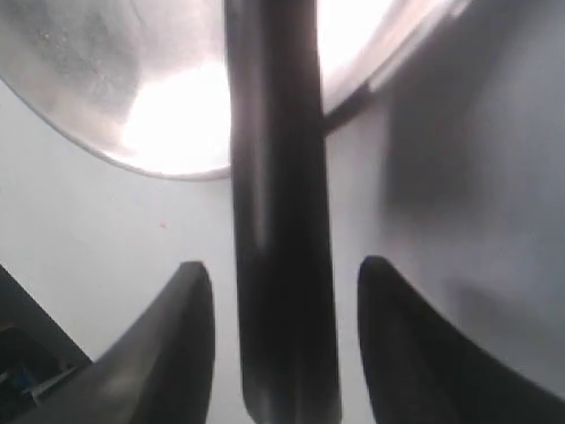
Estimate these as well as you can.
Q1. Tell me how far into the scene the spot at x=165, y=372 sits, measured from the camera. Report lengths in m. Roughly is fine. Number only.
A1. 0.08

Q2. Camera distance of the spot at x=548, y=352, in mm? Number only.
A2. 113

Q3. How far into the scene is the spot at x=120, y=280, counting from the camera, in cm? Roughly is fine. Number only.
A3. 23

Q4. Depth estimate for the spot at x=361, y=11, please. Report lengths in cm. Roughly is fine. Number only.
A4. 11

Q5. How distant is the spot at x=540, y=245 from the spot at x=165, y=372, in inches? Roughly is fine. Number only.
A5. 3

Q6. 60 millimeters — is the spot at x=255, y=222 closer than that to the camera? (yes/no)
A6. no

